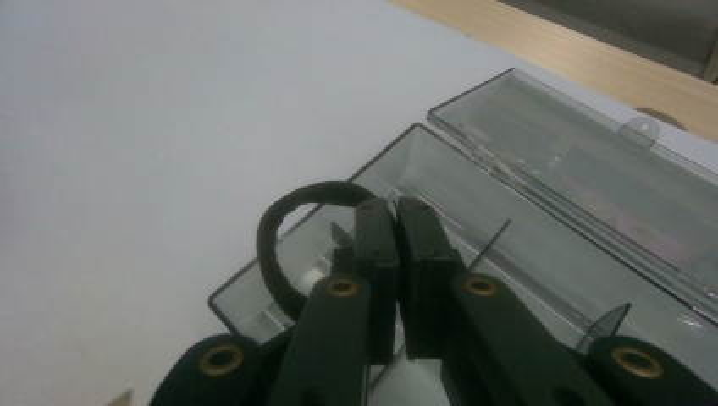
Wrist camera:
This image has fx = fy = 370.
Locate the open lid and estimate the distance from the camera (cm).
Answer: (593,161), 22.8cm
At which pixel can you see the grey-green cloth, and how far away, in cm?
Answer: I don't see a grey-green cloth.
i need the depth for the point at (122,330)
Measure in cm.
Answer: around 17.1cm
